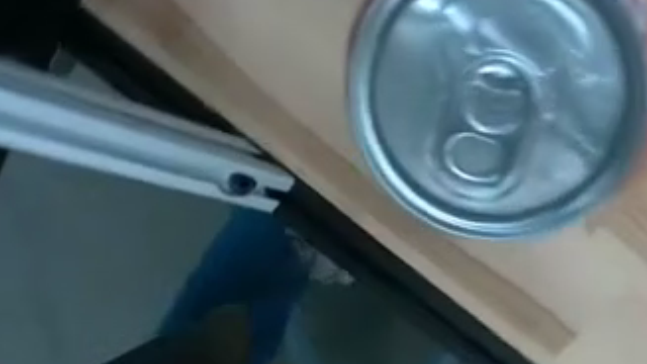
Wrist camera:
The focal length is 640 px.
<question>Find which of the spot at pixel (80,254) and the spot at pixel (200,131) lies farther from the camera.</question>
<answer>spot at pixel (80,254)</answer>
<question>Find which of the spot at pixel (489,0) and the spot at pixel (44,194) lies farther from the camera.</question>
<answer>spot at pixel (44,194)</answer>
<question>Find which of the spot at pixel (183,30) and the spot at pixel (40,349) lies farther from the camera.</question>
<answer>spot at pixel (40,349)</answer>
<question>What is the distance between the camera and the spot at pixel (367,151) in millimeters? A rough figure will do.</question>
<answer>133</answer>
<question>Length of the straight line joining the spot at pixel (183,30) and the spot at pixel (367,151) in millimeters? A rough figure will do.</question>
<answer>163</answer>
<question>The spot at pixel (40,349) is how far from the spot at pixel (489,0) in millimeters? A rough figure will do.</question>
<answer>313</answer>
